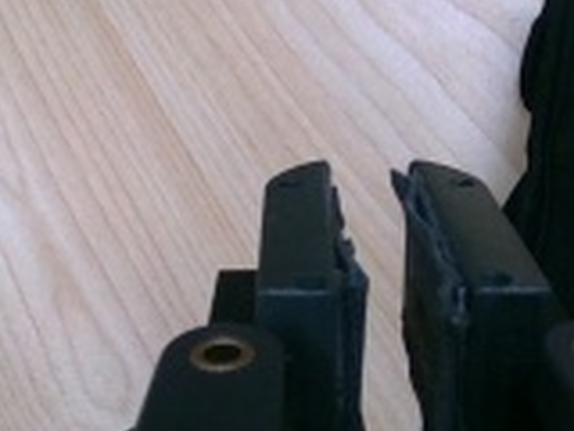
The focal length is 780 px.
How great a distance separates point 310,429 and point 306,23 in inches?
5.05

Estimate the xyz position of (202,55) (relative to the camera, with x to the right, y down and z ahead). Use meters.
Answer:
(-0.020, -0.039, 0.187)

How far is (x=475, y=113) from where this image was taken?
0.179 meters

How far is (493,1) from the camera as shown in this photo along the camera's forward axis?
0.185 meters

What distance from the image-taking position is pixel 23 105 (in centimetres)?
18.7

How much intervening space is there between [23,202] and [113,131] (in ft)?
0.086

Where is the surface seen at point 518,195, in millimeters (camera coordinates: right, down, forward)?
(48, -4, 162)

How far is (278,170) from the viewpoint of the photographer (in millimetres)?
179

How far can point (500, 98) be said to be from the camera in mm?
179

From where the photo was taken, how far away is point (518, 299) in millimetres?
74

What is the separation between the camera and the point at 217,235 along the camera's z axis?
0.176 m

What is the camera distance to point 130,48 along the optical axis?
0.188m

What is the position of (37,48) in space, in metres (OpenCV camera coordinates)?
(-0.061, -0.041, 0.190)

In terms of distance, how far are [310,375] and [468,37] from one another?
0.128 metres

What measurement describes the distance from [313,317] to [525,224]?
9.1 centimetres

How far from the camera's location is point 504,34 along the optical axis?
183 mm

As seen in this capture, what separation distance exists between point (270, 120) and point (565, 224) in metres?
0.069
